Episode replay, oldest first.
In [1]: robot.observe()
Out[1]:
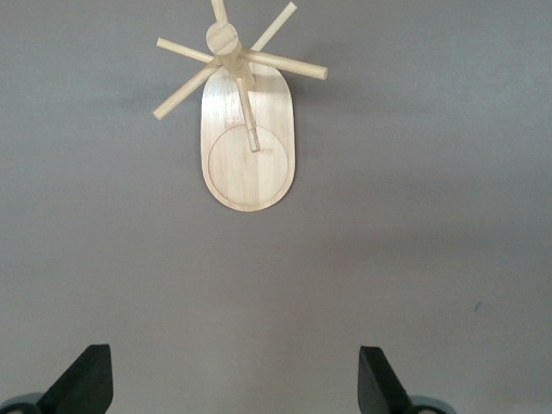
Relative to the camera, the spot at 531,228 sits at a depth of 65 cm.
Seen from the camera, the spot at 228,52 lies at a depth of 33 cm.
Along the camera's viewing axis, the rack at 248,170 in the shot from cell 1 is 62 cm out.
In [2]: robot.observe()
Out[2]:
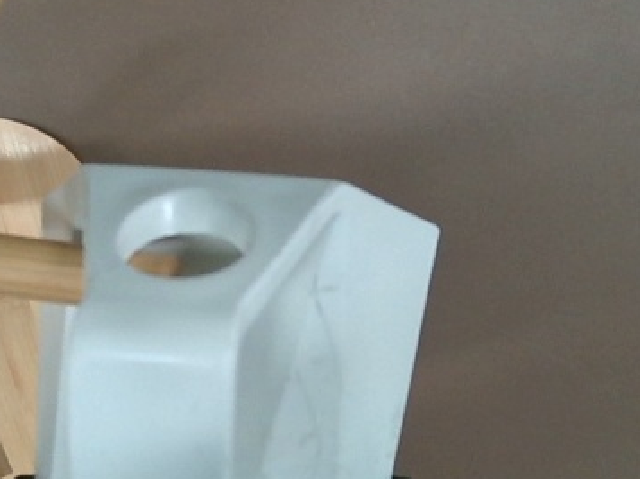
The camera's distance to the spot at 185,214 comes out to 12 cm.
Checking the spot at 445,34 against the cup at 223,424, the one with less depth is the cup at 223,424.
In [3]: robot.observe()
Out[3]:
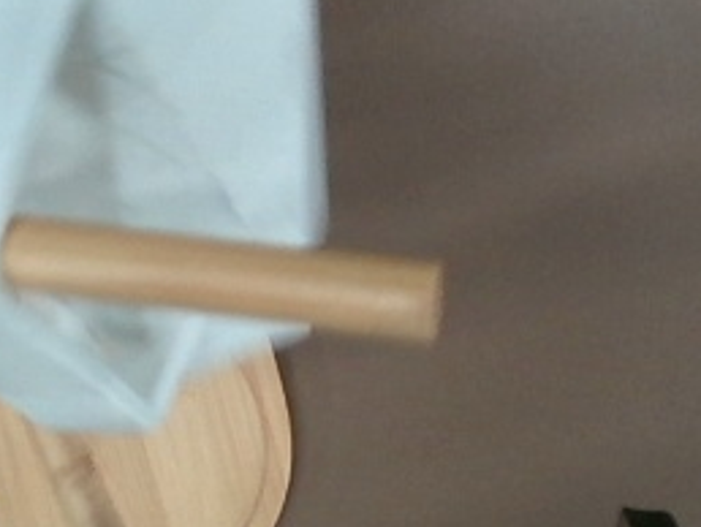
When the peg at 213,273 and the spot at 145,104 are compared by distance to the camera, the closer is the peg at 213,273.
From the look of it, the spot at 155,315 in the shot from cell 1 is 67 cm from the camera.
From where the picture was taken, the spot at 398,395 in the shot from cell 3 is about 42 cm away.
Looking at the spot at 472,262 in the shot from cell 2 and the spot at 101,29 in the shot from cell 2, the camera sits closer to the spot at 101,29 in the shot from cell 2.
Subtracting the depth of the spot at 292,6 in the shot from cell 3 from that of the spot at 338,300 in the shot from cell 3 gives -3 cm.
